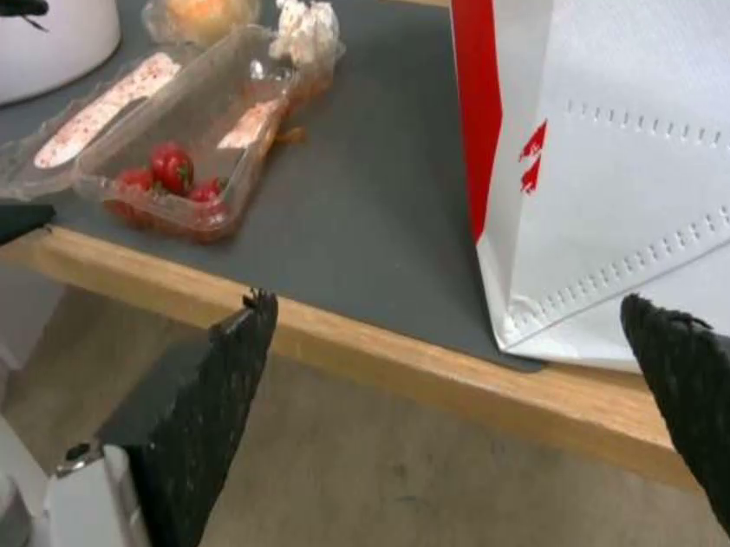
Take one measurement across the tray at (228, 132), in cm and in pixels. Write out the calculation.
True span ≈ 16.3 cm
Edges: (123, 220), (296, 77)
Span in pixels = √((296 - 123)² + (220 - 77)²) = 224 px
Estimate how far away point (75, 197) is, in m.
0.284
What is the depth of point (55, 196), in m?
0.286
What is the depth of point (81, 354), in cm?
115.7
